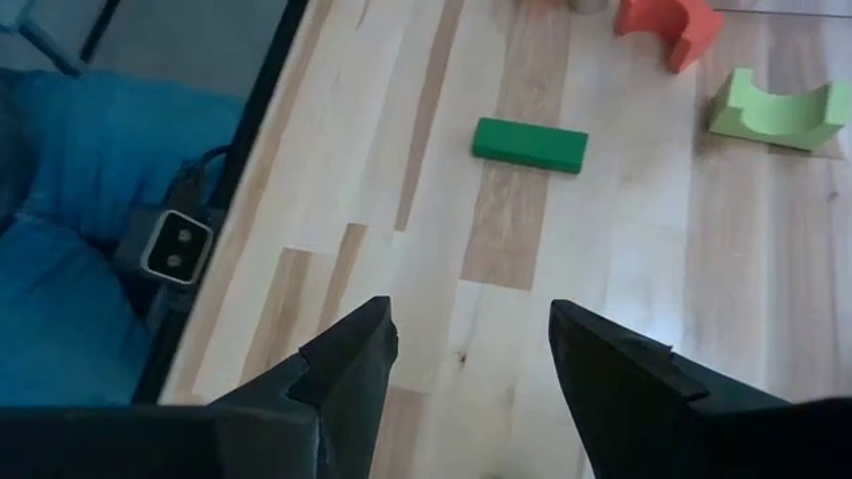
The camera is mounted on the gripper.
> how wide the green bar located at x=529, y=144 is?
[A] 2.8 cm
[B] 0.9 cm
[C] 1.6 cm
A
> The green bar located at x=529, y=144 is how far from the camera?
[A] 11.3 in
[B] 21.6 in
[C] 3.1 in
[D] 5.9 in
A
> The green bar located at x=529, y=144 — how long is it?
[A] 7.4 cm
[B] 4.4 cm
A
